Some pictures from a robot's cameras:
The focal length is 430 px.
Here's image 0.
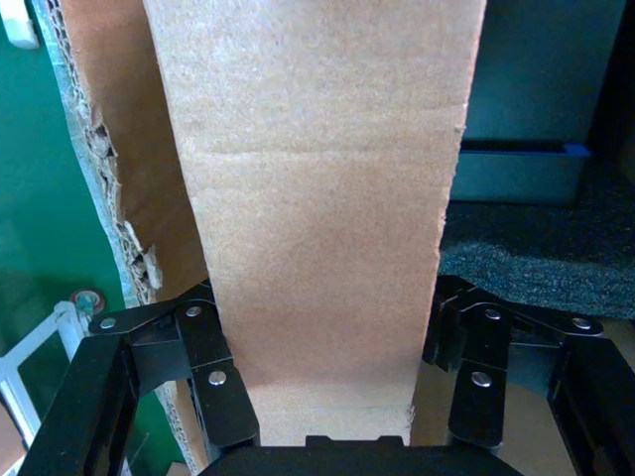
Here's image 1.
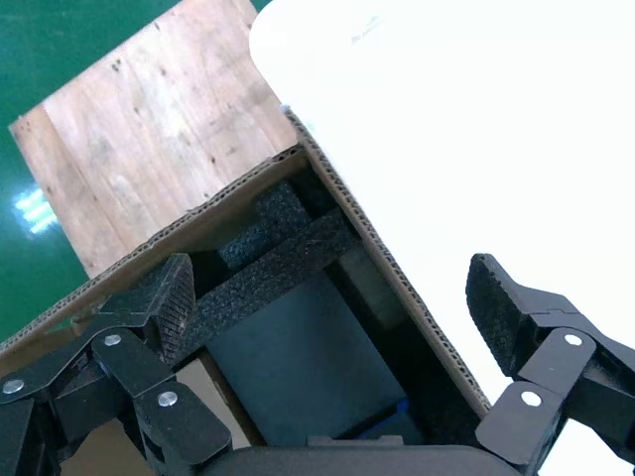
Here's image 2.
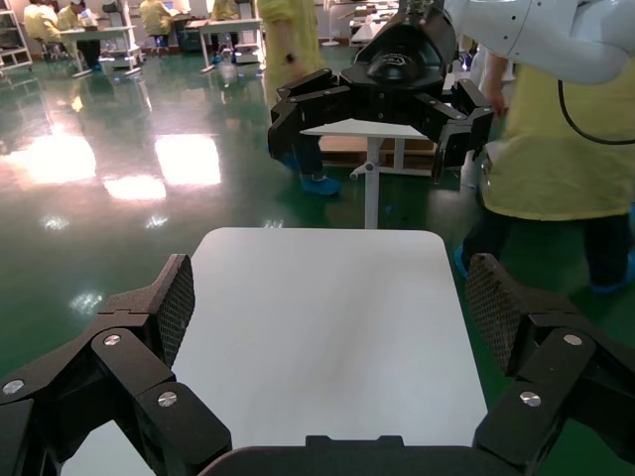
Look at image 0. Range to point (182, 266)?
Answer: 0.174 meters
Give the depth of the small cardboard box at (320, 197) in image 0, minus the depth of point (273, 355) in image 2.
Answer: -0.511 meters
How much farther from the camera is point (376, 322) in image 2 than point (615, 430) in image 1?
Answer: 0.572 meters
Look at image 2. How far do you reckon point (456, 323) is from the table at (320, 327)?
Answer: 0.213 meters
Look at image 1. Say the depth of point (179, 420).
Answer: 0.080 meters
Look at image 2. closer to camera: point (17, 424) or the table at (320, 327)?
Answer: Point (17, 424)
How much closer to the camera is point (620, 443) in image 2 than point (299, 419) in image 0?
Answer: 0.033 meters
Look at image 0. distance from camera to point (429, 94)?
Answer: 0.085 meters
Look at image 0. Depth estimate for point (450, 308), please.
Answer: 0.127 meters
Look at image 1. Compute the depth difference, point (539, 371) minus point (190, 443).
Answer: 0.020 meters
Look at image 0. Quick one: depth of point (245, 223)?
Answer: 0.103 meters
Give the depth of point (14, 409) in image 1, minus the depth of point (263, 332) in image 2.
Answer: -0.561 meters
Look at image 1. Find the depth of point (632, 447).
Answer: 0.101 meters
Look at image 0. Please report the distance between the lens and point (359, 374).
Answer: 0.126 meters
